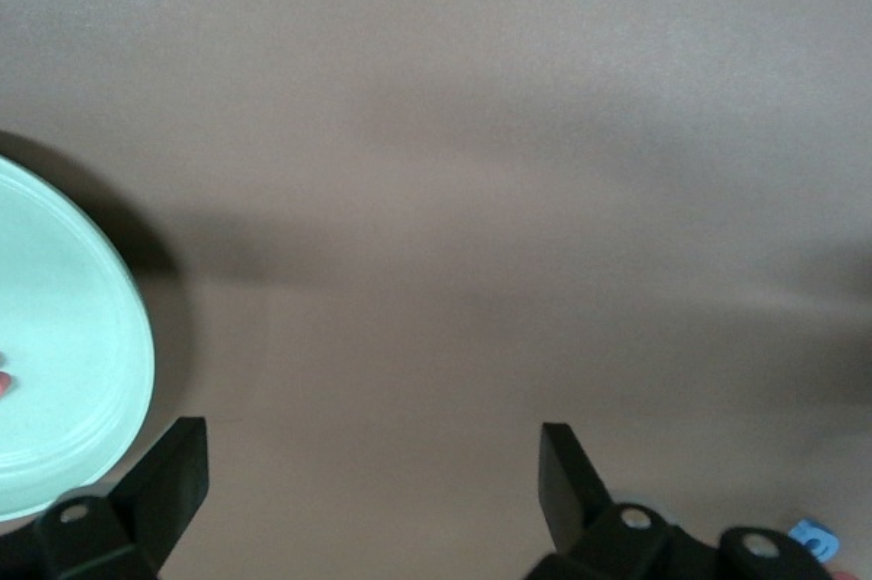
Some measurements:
1. How far must the end effector move forward until its tips are level with the plate at (37,289)? (Unit: millimetres)
105 mm
2. Before grasping the plate at (37,289), what lateral and vertical alignment move is needed? (Unit: millimetres)
167 mm left and 28 mm up
